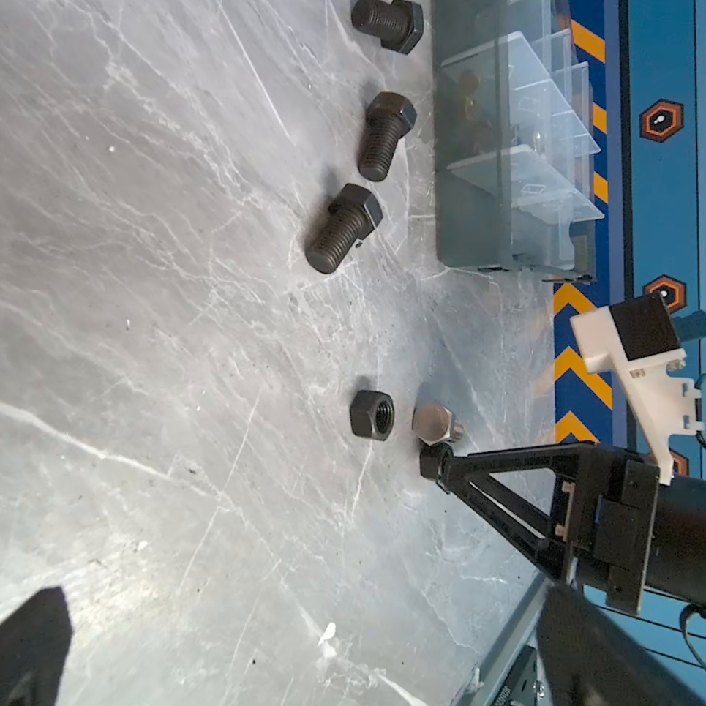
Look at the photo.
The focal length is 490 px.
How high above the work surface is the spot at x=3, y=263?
0.0 centimetres

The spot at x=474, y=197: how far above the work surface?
2.6 centimetres

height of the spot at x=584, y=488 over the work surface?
10.0 centimetres

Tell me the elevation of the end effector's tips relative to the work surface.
8.8 centimetres

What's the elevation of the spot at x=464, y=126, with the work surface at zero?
2.0 centimetres

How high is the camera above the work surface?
14.9 centimetres

